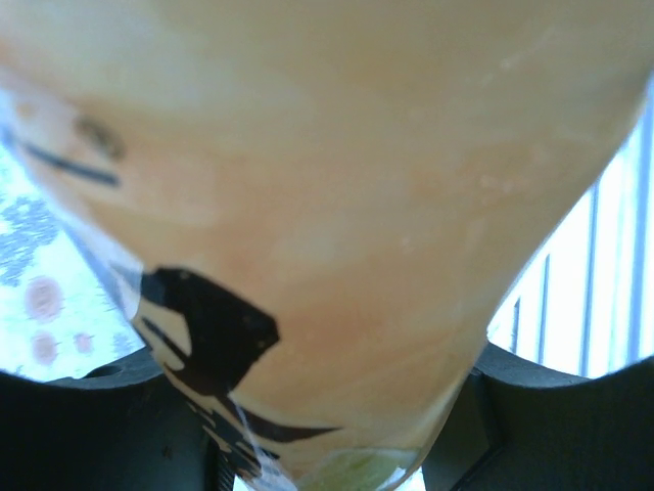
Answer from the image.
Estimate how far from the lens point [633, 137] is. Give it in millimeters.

278 millimeters

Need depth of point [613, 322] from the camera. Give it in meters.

0.276 meters

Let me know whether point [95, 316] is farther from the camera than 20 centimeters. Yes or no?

yes

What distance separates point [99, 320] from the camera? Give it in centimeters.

33.0 centimeters

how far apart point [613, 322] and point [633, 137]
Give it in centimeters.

13.0 centimeters

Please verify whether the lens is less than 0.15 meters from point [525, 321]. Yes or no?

no

